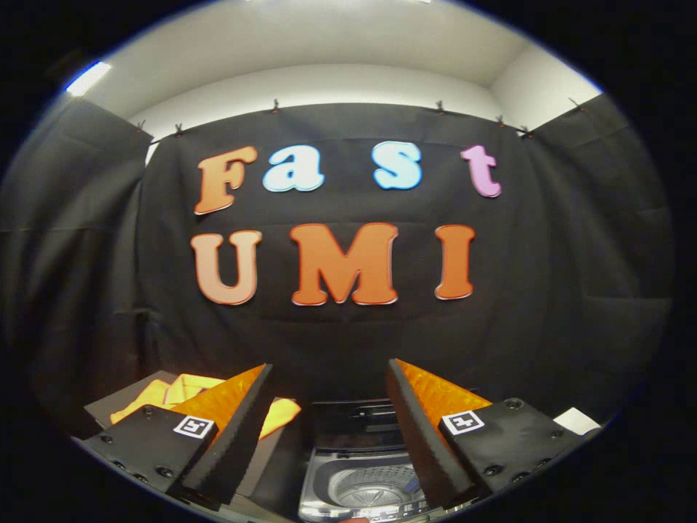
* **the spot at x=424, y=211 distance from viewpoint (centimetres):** 81.9
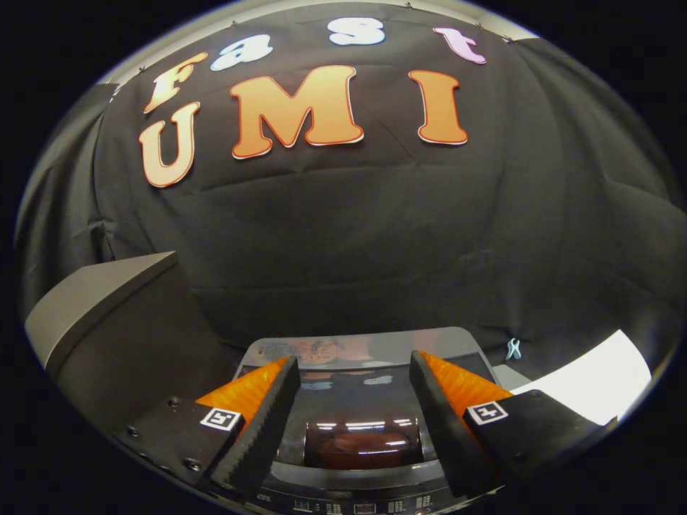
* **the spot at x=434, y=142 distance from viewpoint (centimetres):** 53.1
